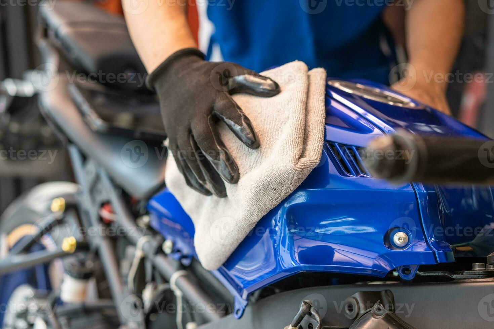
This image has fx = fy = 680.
[INFO] camera-to-beige microfiber cloth distance: 713 mm
[INFO] the spot at (53, 106) camera depth: 1166 mm
[INFO] depth of the glove cuff: 823 mm
[INFO] depth reading for the black glove: 749 mm
